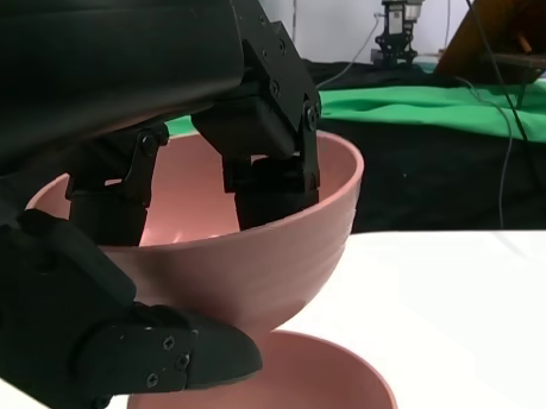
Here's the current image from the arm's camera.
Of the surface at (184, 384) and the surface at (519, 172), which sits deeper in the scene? The surface at (519, 172).
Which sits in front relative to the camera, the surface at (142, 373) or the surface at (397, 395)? The surface at (142, 373).
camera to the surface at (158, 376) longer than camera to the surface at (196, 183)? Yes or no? No.
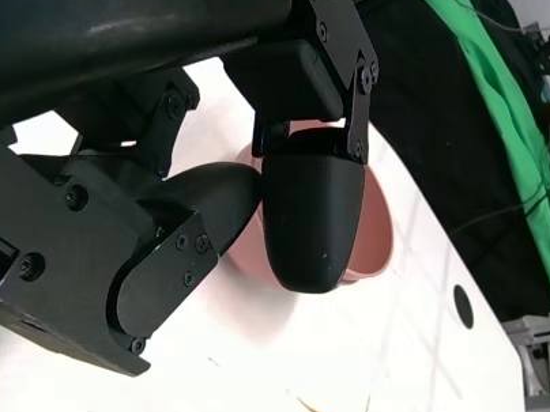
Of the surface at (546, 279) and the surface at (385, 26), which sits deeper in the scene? The surface at (546, 279).
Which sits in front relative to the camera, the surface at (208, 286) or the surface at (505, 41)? The surface at (208, 286).
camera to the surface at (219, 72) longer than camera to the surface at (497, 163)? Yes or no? No.
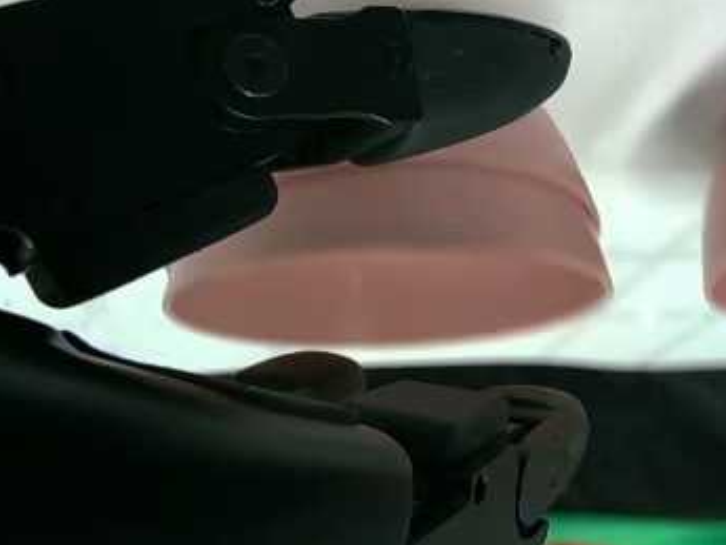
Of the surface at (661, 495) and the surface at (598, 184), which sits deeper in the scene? The surface at (661, 495).
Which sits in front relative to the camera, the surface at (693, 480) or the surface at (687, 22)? The surface at (687, 22).
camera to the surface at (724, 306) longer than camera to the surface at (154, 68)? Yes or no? Yes.
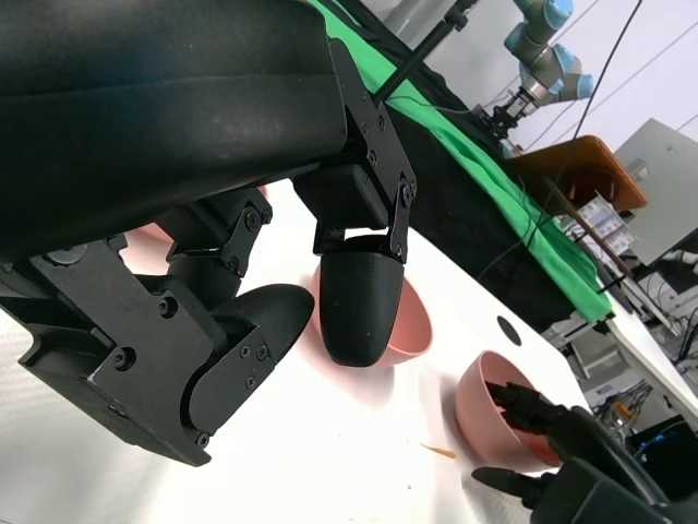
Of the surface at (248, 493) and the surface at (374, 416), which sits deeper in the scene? The surface at (374, 416).
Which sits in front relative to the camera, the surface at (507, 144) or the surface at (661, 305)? The surface at (507, 144).
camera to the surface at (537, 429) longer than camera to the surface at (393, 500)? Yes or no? Yes.
